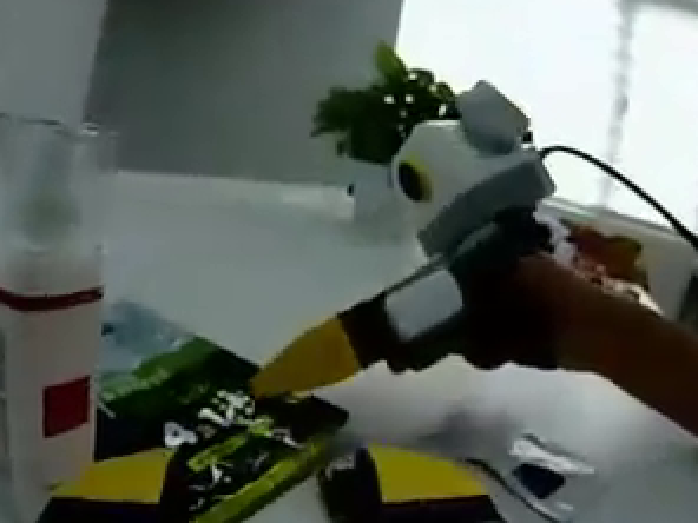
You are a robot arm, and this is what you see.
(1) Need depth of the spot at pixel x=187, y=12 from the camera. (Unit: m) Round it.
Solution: around 2.91 meters
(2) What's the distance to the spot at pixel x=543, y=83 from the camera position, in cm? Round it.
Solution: around 215 centimeters
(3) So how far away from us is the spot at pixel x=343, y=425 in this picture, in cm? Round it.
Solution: around 23 centimeters
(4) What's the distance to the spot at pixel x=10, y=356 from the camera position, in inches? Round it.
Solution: around 4 inches
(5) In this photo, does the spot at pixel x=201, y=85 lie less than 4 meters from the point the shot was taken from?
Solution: yes
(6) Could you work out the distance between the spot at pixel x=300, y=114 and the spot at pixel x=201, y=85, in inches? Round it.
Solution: around 30 inches
